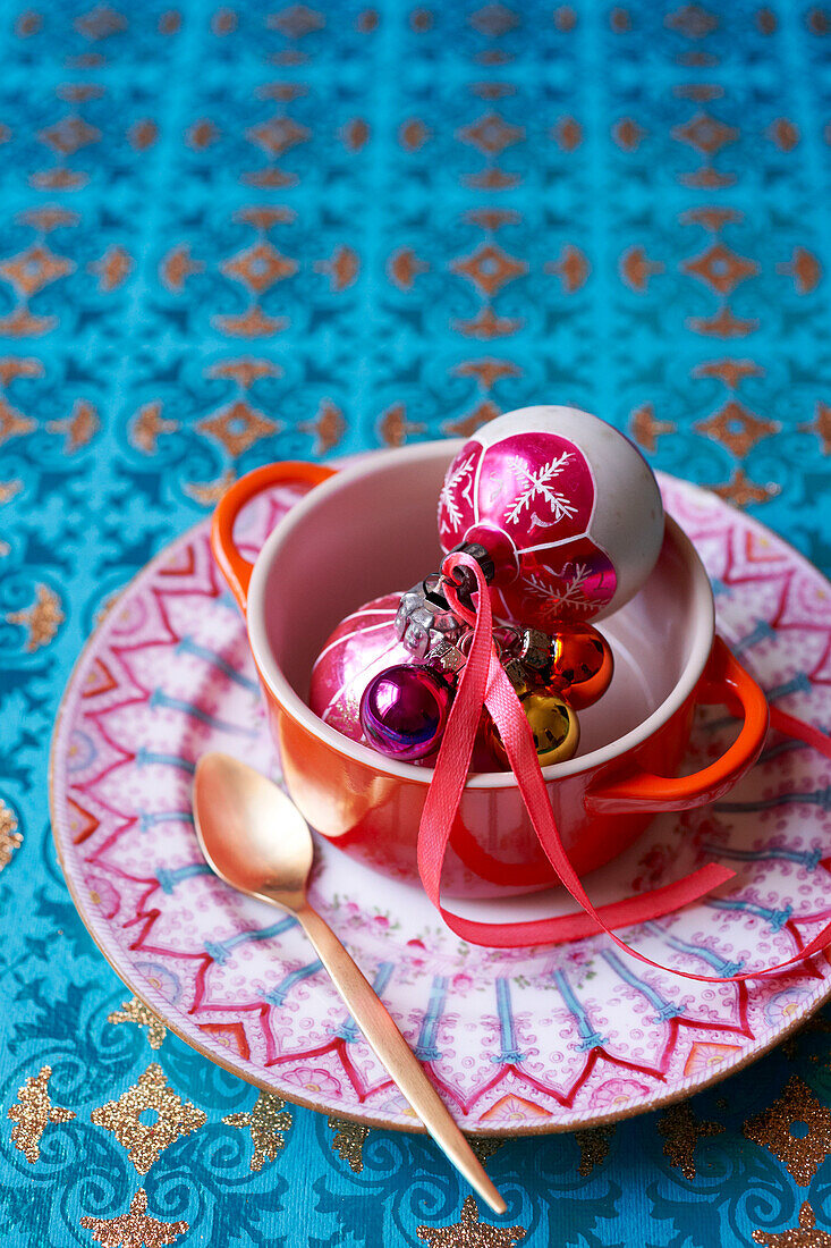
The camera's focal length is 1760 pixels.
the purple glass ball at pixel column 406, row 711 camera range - 37 centimetres
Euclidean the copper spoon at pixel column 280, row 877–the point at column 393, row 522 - 10 centimetres
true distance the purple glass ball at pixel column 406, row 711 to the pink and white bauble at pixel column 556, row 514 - 5 centimetres
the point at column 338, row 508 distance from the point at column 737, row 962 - 14 centimetres
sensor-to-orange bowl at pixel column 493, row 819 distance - 38 centimetres
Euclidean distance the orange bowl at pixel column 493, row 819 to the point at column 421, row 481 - 10 centimetres
